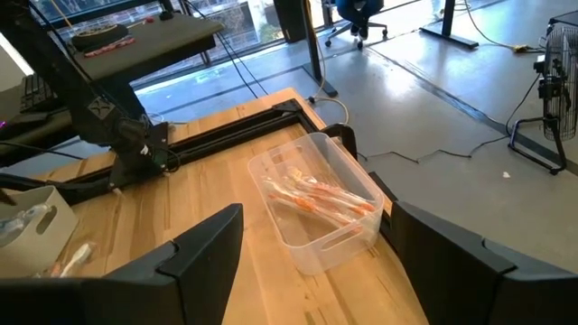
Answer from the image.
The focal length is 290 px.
Prompt: what is distance between the surface at (265, 98) and the surface at (556, 32)
(in inches)
Response: Roughly 60.4 inches.

Prompt: How far does the camera sit from the surface at (485, 242) (inches)?
Response: Roughly 2.8 inches.

Prompt: How far does the surface at (397, 292) lie from the point of view of this shot (inches)?
Response: Roughly 13.7 inches.

Prompt: What's the distance to the surface at (18, 208) from the camera position (inches)?
Response: Roughly 21.0 inches.

Prompt: dist the surface at (353, 287) to the surface at (330, 78) (inches)?
Response: Roughly 104.9 inches.

Prompt: Please report the distance between the lens and the surface at (265, 98). (in inches)
Response: Roughly 31.4 inches.

